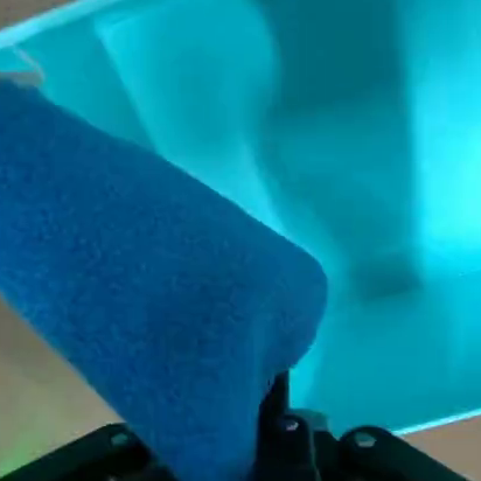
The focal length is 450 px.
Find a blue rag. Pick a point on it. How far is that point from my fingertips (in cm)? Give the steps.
Where the fingertips would meet: pixel (257, 389), depth ≈ 15.6 cm
Blue rag: pixel (179, 305), depth ≈ 10.5 cm
Ahead = object depth − fingertip depth = 10.5 − 15.6 = -5.1 cm
Right of the fingertips ≈ -1.5 cm
Down from the fingertips ≈ -3.6 cm
Straight-line distance = √(ahead² + right² + down²) = √((-5.1)² + (-1.5)² + (-3.6)²) = 6.4 cm
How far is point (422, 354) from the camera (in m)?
0.285
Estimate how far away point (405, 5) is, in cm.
22.0
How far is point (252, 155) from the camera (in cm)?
25.7
